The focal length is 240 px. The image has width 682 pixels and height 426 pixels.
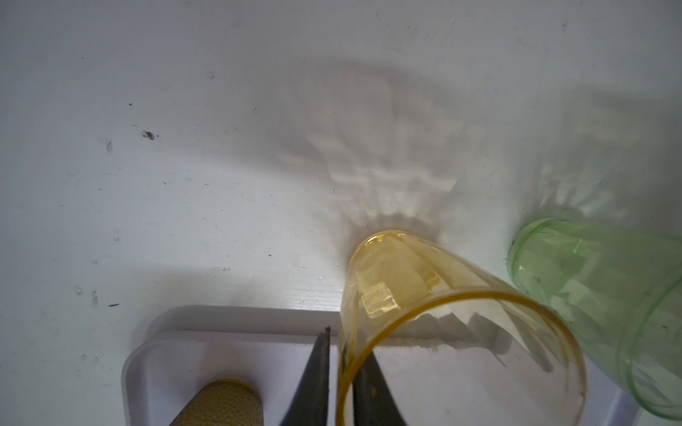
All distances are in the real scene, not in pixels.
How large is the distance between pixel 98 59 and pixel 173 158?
2.32 inches

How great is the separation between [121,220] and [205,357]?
0.329 feet

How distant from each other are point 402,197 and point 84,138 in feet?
0.620

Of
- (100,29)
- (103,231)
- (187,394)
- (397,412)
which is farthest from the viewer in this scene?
(187,394)

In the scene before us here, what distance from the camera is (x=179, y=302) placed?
0.159 metres

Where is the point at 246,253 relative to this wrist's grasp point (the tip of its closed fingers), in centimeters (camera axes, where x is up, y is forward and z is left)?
(2.3, 6.1, 5.9)

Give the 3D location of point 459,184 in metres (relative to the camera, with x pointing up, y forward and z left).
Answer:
(0.014, 0.155, -0.078)

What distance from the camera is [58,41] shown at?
126 millimetres

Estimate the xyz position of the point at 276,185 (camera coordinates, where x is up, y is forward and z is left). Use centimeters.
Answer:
(1.3, 14.8, 3.9)

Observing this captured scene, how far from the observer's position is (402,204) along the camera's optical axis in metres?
0.156

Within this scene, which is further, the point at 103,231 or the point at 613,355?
the point at 103,231

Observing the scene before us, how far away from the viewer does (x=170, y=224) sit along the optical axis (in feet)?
0.486

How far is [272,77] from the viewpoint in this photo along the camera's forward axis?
136 millimetres

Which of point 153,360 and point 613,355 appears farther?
point 153,360

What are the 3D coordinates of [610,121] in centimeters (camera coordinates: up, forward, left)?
(5.1, 15.2, -17.2)

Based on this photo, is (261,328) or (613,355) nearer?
(613,355)

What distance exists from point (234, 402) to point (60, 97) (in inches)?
7.69

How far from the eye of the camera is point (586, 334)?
11.5 cm

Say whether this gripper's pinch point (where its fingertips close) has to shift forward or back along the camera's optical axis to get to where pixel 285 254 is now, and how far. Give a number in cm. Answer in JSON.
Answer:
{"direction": "forward", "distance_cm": 6.3}

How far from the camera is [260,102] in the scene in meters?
0.138

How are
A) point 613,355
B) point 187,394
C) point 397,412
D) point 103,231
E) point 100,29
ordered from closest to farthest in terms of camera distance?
point 397,412 < point 613,355 < point 100,29 < point 103,231 < point 187,394

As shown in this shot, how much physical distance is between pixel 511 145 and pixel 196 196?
0.648ft

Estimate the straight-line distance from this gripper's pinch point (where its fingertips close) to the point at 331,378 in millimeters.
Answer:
100

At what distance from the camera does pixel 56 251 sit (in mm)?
148

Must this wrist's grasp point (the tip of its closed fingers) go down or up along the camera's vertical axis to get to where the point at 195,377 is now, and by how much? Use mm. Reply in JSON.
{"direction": "down", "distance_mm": 61}

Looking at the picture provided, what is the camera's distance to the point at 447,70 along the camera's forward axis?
14.0 centimetres

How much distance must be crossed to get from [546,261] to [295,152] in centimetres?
15.9
